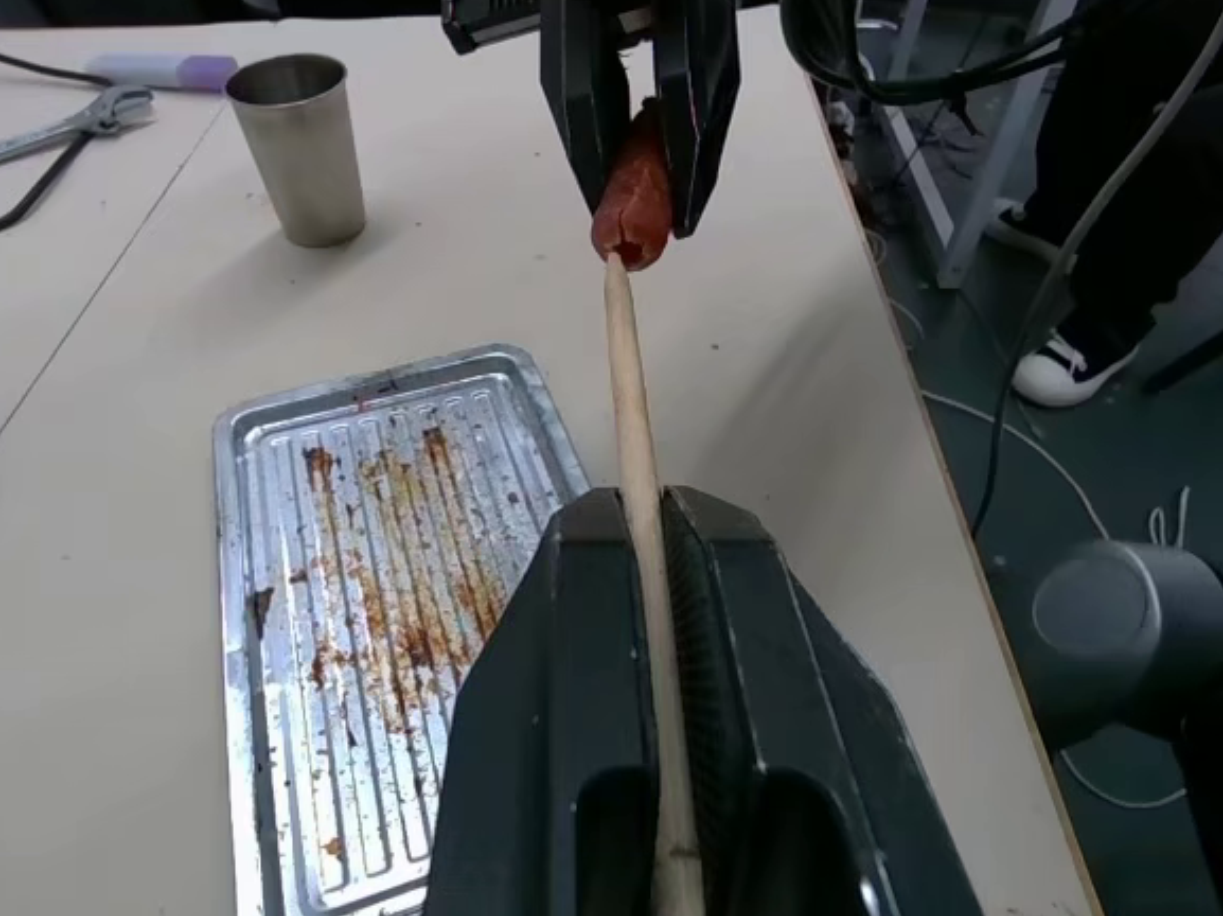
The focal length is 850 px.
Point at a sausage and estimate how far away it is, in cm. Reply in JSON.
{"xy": [634, 202], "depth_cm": 15.3}
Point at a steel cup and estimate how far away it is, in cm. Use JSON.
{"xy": [302, 147], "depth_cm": 40.6}
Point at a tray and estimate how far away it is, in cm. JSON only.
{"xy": [263, 586], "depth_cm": 29.6}
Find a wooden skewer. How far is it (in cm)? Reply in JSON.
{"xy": [639, 435], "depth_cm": 10.3}
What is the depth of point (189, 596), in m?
0.30
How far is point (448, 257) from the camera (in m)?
0.45
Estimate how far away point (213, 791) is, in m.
0.25
